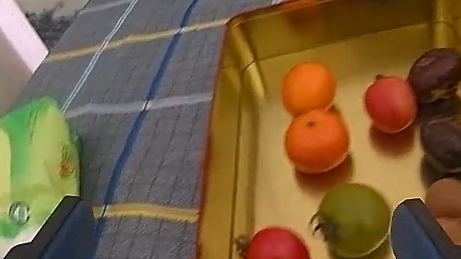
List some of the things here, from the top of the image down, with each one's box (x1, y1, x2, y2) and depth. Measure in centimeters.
- red tomato: [364, 76, 417, 134], 24.0 cm
- green tomato: [312, 183, 391, 258], 18.7 cm

